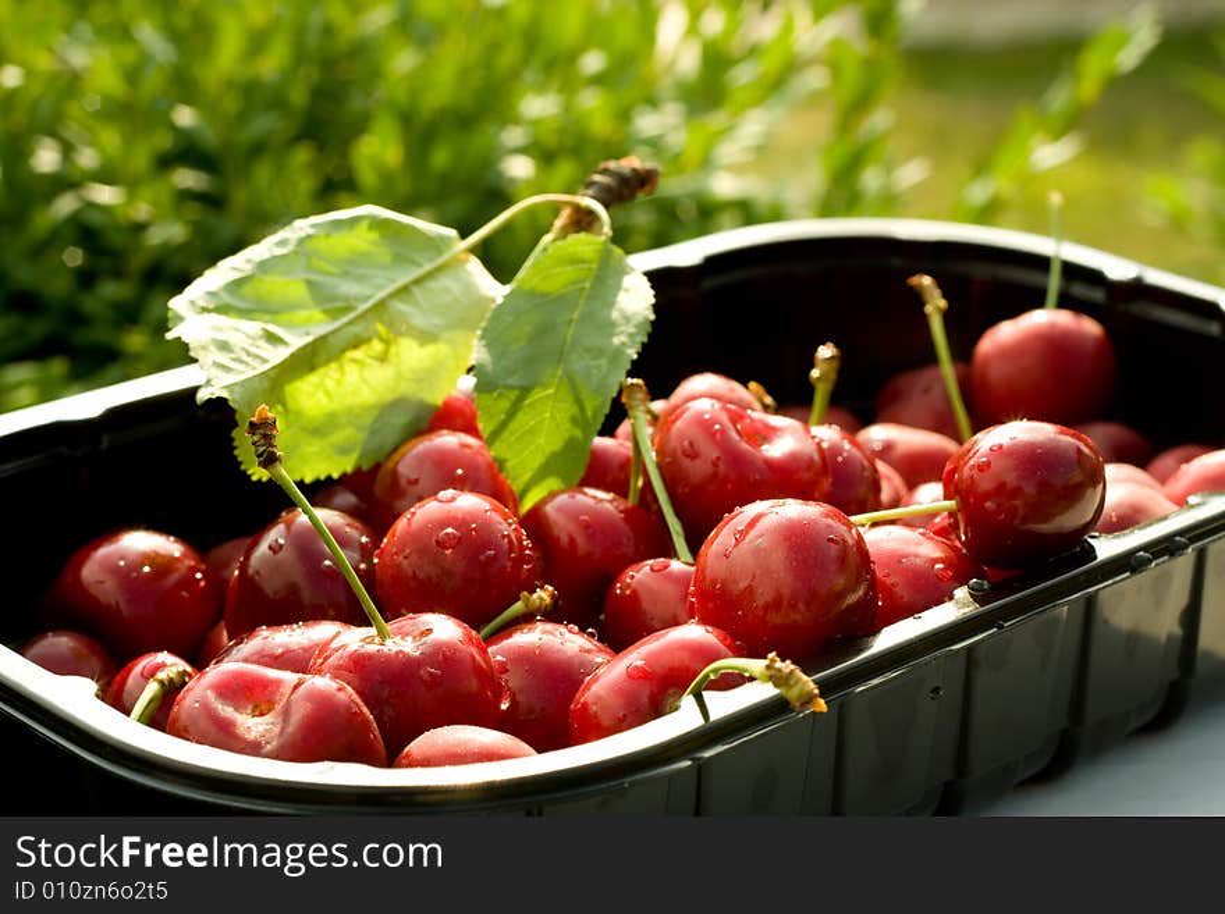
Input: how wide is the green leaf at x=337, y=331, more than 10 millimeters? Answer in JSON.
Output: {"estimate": true}
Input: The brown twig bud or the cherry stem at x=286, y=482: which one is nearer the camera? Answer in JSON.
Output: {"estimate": "cherry stem"}
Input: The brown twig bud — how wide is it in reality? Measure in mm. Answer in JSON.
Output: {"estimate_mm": 5}
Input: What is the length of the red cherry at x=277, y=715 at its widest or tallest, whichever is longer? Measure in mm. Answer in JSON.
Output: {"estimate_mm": 22}
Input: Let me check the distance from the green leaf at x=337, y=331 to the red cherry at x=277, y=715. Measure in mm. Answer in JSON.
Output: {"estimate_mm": 75}
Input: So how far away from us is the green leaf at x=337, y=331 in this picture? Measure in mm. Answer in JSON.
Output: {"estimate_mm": 339}
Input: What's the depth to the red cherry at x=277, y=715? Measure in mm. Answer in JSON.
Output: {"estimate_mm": 278}
